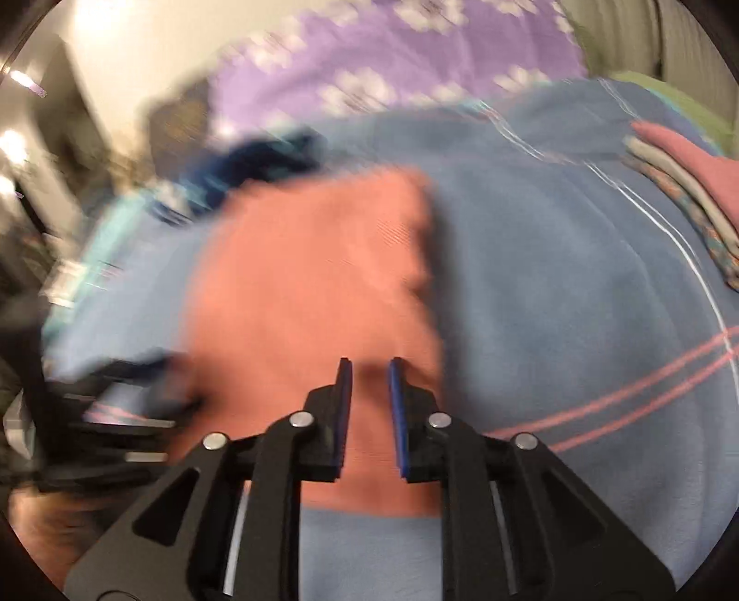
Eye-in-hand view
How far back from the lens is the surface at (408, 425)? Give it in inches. Roughly 3.0 inches.
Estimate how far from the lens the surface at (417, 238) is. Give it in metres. 0.210 metres, roughly.
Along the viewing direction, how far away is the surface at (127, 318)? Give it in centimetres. The camera is 28.7 centimetres from the surface at (127, 318).
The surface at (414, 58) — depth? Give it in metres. Roughly 0.705 metres.
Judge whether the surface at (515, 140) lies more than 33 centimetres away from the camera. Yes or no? Yes.
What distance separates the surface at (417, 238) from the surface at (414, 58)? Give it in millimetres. Just about 905 millimetres.
